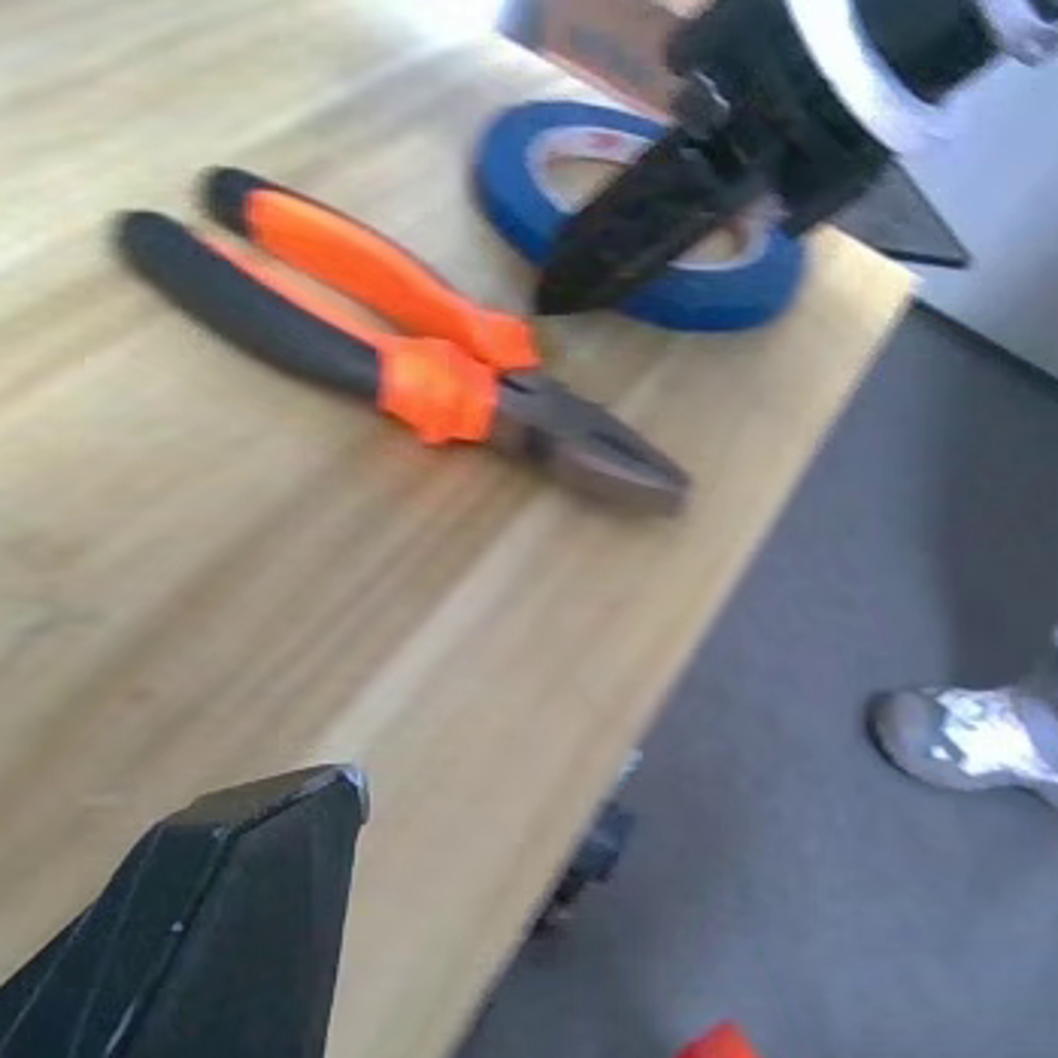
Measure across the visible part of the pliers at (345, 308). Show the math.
True size ~ 15.1 cm
Opposite edges: (153, 212), (690, 481)
Apparent size = sqrt((690 - 153)**2 + (481 - 212)**2) = 601 px
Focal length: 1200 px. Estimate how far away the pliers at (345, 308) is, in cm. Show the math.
Distance = focal length * true size / apparent size = 1200 * 15.1 / 601 = 30.1 cm
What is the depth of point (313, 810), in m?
0.092
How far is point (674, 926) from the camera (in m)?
0.934
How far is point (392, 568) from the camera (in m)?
0.269
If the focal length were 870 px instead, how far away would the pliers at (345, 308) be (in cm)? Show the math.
Distance = focal length * true size / apparent size = 870 * 15.1 / 601 = 21.9 cm
